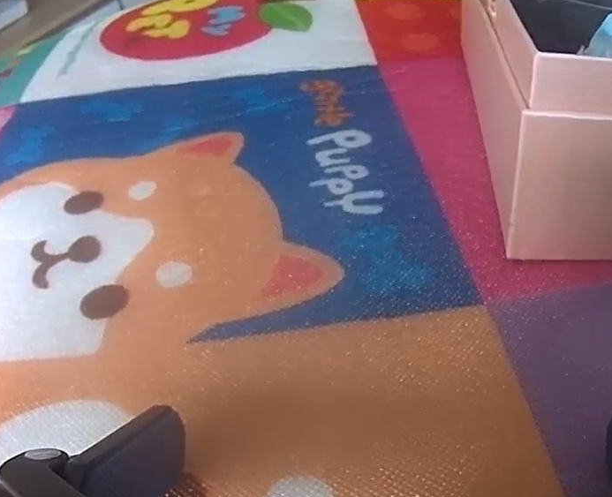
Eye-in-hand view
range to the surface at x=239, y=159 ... 26.8 cm
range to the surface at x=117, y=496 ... 11.0 cm
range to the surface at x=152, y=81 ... 34.1 cm
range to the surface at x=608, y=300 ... 18.2 cm
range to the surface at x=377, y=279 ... 20.1 cm
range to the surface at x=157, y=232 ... 23.3 cm
